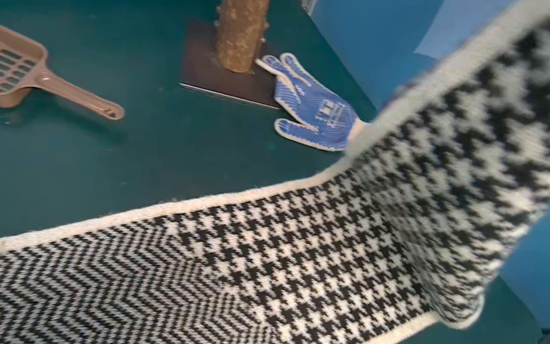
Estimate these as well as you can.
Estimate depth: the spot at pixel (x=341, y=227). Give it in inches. 16.1 in.
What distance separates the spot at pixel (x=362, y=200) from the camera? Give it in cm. 44.3 cm.
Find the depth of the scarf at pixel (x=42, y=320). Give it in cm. 26.5 cm.
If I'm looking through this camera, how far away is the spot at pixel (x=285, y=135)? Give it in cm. 45.8 cm.
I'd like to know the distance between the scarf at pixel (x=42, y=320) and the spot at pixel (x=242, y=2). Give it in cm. 37.6 cm.
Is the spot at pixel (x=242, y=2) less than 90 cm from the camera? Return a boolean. True
